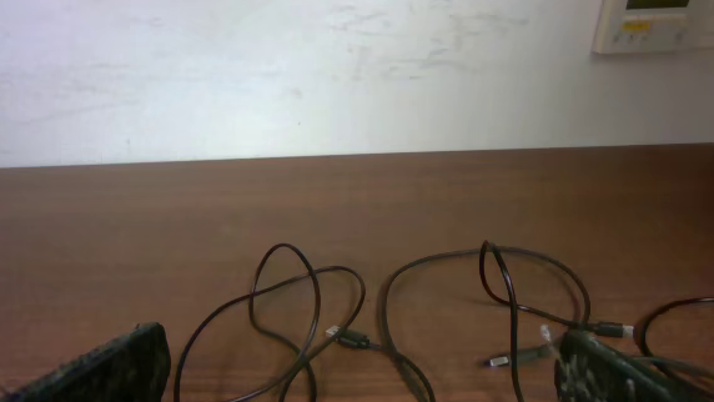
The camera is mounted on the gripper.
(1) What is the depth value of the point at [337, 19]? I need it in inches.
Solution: Estimated at 21.1 inches.
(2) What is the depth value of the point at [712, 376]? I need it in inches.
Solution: Estimated at 10.6 inches.
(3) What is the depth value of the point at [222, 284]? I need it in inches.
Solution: Estimated at 14.8 inches.
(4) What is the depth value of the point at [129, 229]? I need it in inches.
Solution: Estimated at 18.4 inches.
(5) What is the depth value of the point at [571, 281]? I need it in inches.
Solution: Estimated at 14.1 inches.
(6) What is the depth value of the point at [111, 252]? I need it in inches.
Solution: Estimated at 16.9 inches.
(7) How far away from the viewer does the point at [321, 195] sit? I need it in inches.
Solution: I'd say 20.5 inches.
